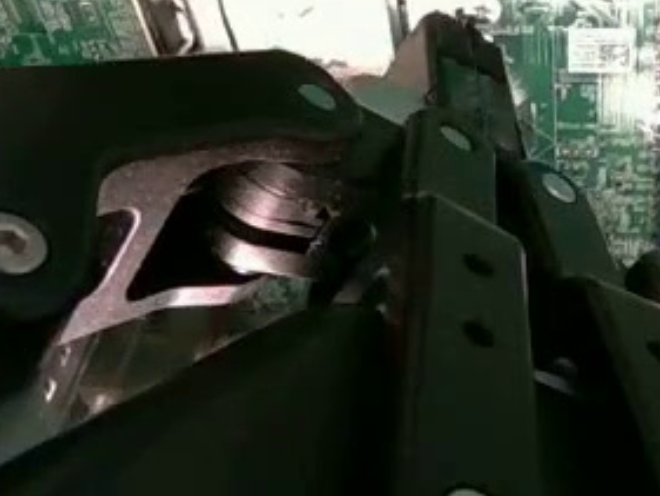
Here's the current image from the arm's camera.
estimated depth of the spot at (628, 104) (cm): 18
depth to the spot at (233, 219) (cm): 11
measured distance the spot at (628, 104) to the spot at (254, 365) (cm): 13
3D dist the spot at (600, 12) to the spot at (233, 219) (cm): 9
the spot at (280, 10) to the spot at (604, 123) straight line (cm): 7
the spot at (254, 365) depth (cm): 8
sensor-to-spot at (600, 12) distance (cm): 17
